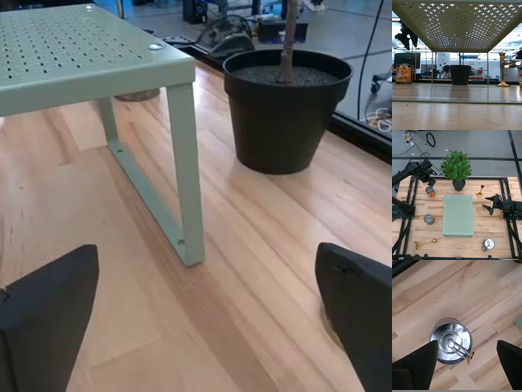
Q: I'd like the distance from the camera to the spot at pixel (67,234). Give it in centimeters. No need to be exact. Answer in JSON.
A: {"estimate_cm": 29}
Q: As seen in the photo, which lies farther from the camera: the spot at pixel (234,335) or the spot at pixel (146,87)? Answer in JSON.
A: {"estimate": "spot at pixel (234,335)"}
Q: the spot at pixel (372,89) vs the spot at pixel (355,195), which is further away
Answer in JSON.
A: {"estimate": "spot at pixel (372,89)"}
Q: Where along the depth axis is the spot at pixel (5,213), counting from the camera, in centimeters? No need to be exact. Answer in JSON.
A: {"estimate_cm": 32}
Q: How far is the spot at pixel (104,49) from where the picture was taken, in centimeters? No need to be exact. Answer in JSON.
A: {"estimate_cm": 19}
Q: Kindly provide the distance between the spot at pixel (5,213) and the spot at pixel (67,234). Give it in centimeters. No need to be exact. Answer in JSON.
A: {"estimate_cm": 7}
